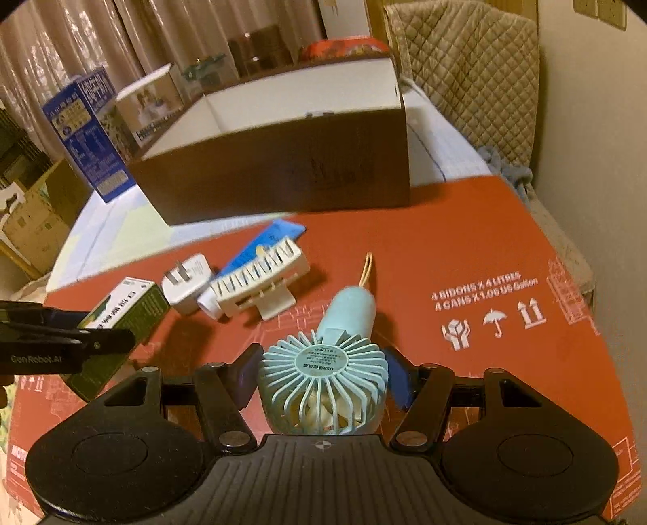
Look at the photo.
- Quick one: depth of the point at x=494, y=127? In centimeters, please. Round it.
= 62
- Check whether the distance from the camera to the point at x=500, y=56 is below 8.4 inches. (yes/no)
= No.
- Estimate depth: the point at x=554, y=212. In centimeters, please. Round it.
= 72
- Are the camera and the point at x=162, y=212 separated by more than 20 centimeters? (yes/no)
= Yes.
